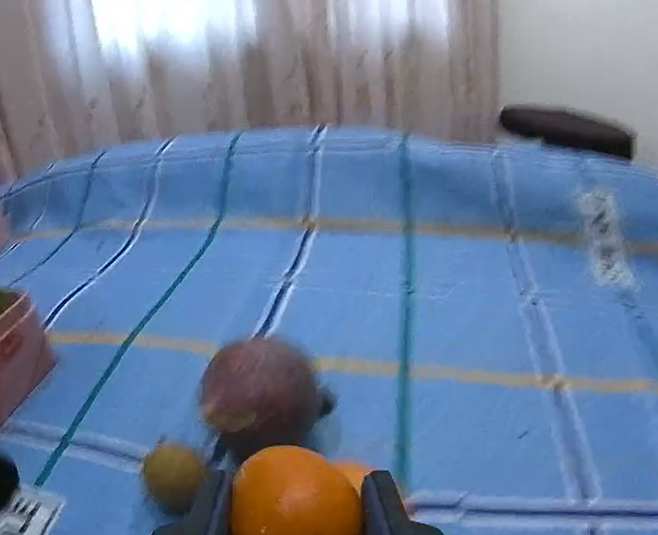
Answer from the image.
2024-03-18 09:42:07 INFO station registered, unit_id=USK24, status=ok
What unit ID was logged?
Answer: USK24
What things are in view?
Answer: fruits, pink box, blue checked cloth, curtains, gripper
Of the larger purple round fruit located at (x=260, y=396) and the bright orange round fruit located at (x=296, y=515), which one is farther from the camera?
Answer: larger purple round fruit
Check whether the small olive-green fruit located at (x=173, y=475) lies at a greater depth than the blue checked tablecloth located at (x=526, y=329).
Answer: No.
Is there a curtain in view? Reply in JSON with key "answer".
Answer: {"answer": "yes"}
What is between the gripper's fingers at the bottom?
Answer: a bright orange round fruit
